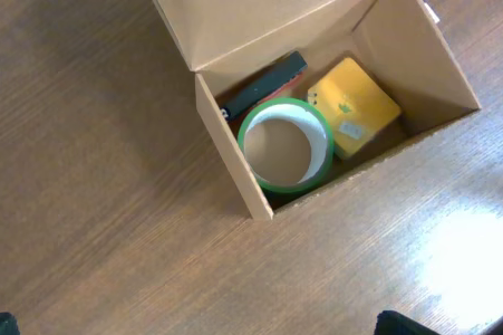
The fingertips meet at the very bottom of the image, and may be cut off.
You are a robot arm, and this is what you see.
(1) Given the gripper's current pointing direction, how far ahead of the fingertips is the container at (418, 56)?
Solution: ~10.4 inches
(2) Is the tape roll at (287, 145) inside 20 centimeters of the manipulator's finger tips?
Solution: No
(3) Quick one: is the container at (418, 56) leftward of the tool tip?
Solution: No
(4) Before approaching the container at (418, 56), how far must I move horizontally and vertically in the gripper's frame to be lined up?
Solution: 7.4 inches to the right, 1.9 inches up
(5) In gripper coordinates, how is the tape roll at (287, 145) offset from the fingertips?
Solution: 3.6 inches to the right, 1.8 inches down, 12.0 inches forward
